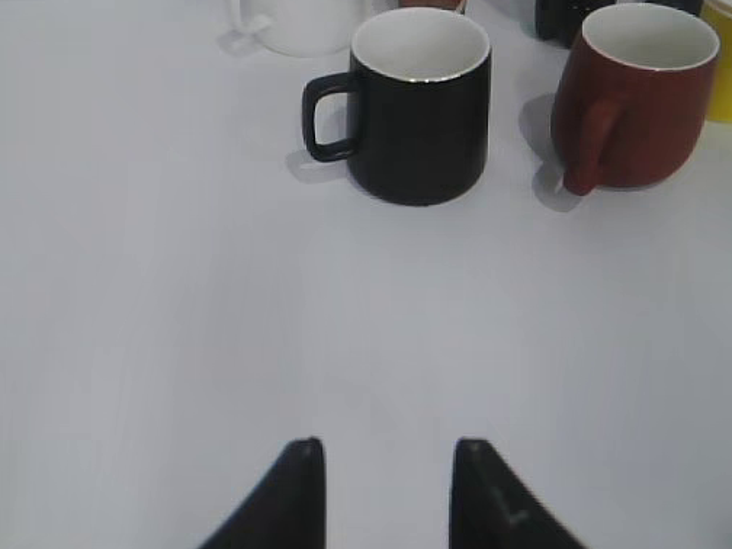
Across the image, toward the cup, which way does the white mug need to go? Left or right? Right.
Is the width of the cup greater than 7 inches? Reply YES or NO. NO.
